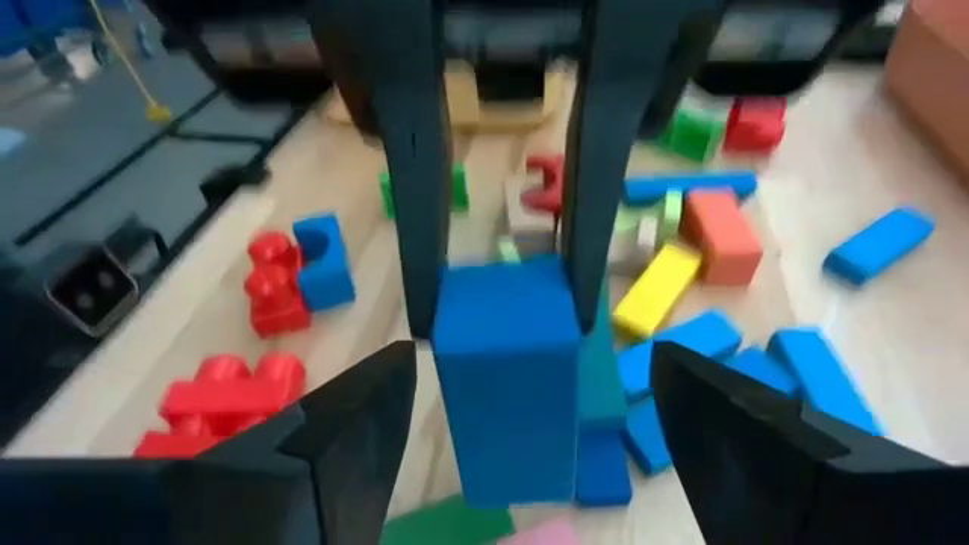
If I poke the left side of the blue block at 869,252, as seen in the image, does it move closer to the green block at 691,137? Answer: no
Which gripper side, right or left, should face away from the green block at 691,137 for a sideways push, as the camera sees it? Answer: left
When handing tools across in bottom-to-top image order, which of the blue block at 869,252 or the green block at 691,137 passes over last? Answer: the green block
